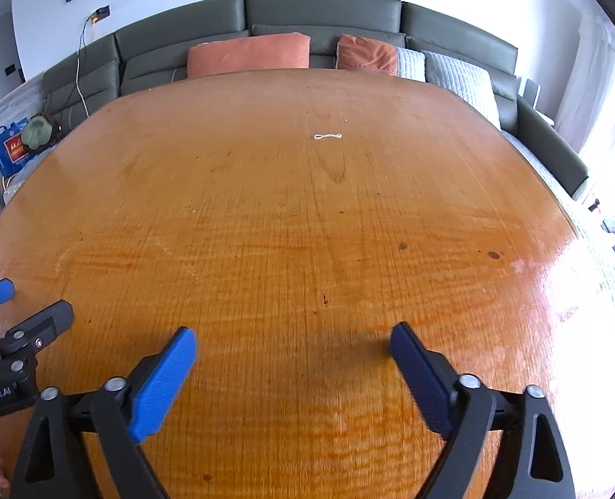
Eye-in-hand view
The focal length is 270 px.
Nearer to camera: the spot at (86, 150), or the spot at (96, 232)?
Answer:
the spot at (96, 232)
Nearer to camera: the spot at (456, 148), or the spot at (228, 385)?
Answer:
the spot at (228, 385)
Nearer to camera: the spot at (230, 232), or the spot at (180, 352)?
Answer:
the spot at (180, 352)
